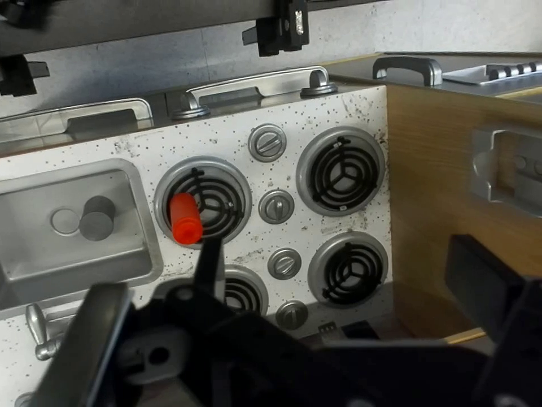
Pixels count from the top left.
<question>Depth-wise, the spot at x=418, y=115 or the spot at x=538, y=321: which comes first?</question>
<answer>The spot at x=538, y=321</answer>
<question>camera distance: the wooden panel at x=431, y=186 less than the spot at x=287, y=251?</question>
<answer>Yes</answer>
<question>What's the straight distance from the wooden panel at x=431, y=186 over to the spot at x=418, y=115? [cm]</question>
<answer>9.1 cm</answer>
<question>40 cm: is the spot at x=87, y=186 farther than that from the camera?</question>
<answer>Yes</answer>
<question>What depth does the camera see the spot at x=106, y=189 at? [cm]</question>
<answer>59.5 cm</answer>
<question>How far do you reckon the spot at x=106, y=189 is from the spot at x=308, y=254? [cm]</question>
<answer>31.1 cm</answer>
